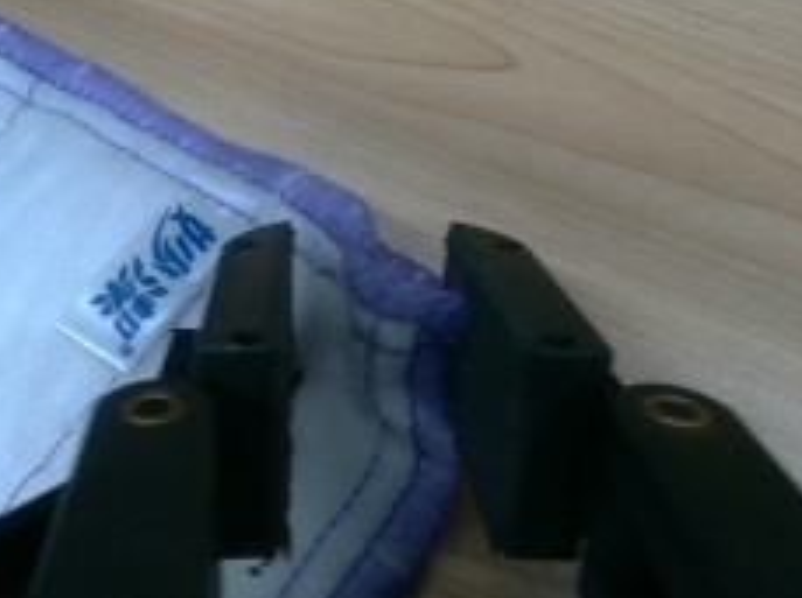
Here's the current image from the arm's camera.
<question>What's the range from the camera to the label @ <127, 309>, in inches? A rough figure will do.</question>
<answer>4</answer>
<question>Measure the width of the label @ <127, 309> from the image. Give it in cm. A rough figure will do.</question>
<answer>1</answer>
